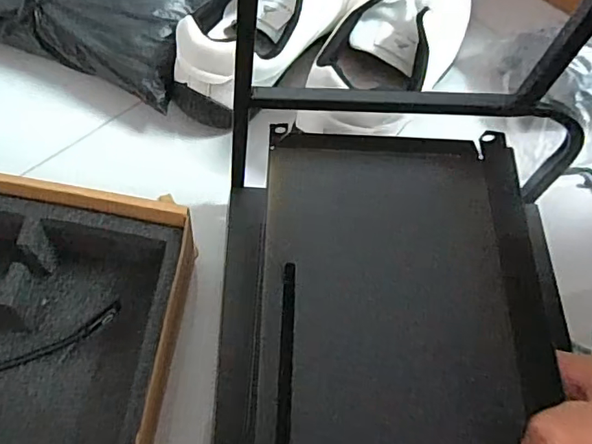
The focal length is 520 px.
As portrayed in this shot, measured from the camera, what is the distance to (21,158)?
0.434 metres

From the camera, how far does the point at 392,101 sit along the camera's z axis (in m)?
0.307

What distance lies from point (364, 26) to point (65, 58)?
259 mm

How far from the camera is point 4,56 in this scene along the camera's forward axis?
0.450 meters

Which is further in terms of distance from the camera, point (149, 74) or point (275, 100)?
point (149, 74)

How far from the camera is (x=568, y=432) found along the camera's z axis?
8.79 inches

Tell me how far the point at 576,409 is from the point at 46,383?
30.0cm

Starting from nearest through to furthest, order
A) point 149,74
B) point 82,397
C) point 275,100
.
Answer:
point 275,100 < point 82,397 < point 149,74

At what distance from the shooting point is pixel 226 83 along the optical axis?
0.394 m

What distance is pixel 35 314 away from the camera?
1.149 ft

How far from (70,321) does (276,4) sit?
0.313 m

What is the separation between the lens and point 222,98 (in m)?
0.407

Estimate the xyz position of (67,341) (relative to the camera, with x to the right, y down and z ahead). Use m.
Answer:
(-0.160, 0.083, 0.344)

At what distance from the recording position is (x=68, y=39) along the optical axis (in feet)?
1.344

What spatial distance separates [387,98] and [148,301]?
213 mm

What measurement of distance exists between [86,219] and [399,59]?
0.924 feet

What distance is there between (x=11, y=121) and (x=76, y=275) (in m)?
0.181

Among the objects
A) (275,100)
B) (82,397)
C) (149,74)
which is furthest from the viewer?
(149,74)

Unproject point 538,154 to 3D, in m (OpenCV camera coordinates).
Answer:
(0.192, -0.056, 0.454)

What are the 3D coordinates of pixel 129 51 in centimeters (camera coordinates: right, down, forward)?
(-13.9, -14.2, 41.0)

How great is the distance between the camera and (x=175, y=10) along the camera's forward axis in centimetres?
42.9
